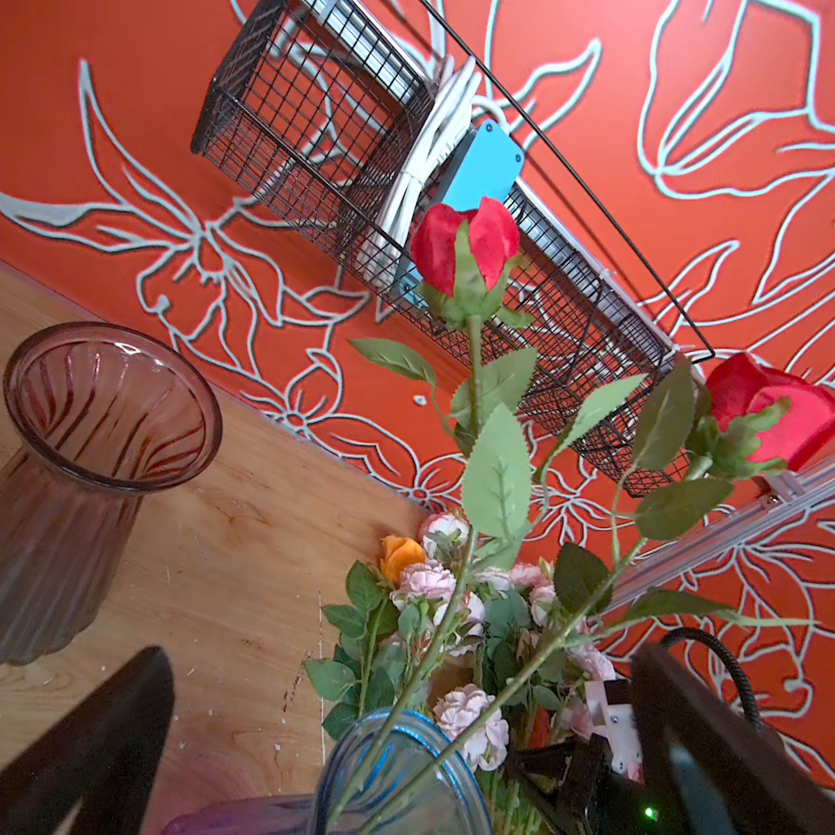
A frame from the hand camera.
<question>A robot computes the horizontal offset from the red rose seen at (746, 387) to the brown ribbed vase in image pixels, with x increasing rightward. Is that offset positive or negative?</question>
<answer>negative</answer>
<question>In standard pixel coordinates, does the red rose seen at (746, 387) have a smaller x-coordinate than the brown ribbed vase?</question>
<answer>no</answer>
